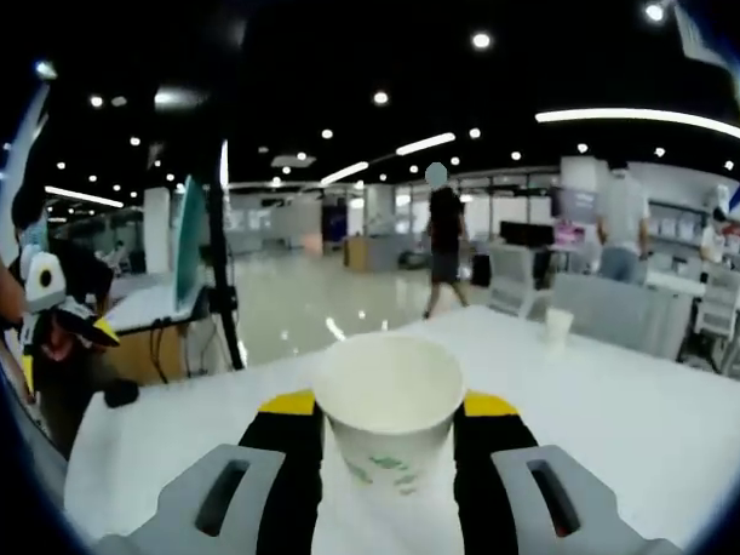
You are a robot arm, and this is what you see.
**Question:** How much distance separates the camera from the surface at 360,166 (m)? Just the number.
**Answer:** 5.55

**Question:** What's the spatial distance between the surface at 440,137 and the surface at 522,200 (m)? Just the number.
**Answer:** 2.38

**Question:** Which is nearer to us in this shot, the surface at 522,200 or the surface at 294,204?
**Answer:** surface at 522,200

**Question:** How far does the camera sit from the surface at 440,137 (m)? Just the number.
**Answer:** 3.69

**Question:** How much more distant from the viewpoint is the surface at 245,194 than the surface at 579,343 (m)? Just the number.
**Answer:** 5.09

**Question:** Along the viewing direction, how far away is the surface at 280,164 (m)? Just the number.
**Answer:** 5.03

